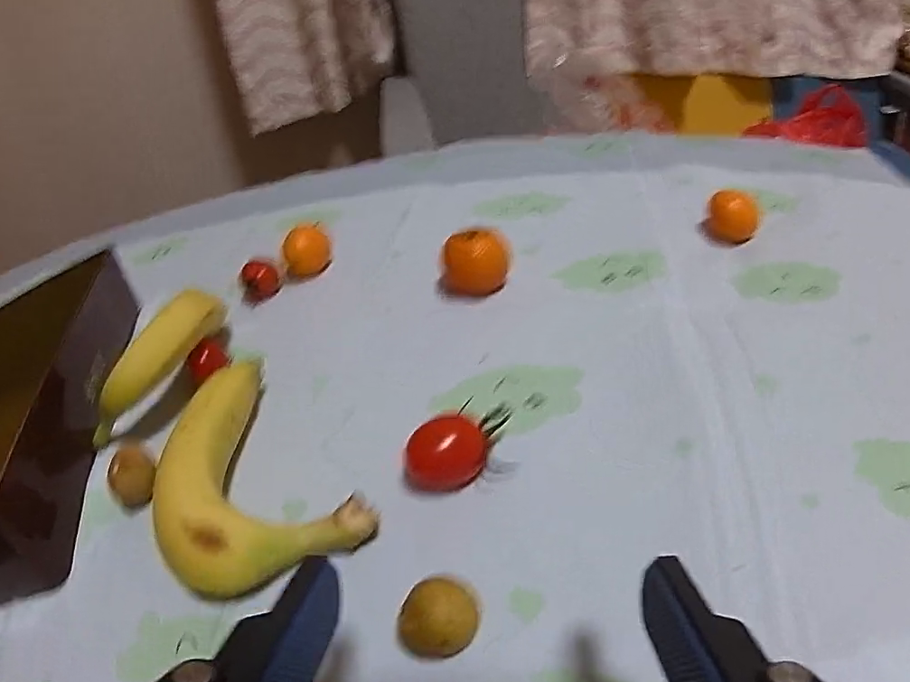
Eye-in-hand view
Operator: Suppose the small banana seen at (163, 344) stays put and the tomato seen at (445, 450) is blown away from it. Would the tomato seen at (445, 450) drift to the right in the photo?
Robot: yes
Operator: If the gripper is at the image centre, which way, left or right, must it move in the image to get away from the small banana seen at (163, 344)?
Robot: right
Operator: Is it true that the grey chair seen at (456, 55) is closer to the camera than the tomato seen at (445, 450)?
Robot: no
Operator: Does `assert z(the large banana seen at (212, 498)) <= z(the grey chair seen at (456, 55))` pass, with z the distance along the camera's optical axis?
Robot: yes
Operator: Starting a slow upward pan at the bottom of the picture, which would a viewer see before the other: the large banana seen at (212, 498) or the small banana seen at (163, 344)?
Robot: the large banana
Operator: To get the large banana seen at (212, 498) sliding away from the grey chair seen at (456, 55), which side of it do I hit, left or right, camera view?
Robot: right
